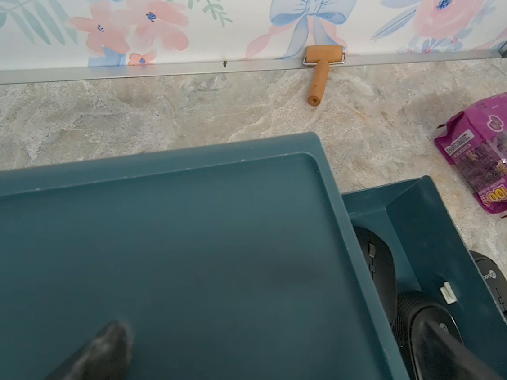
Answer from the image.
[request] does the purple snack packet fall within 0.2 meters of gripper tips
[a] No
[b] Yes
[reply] [a]
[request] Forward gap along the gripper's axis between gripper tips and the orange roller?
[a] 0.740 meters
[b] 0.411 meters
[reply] [b]
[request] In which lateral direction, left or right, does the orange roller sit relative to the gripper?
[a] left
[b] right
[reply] [b]
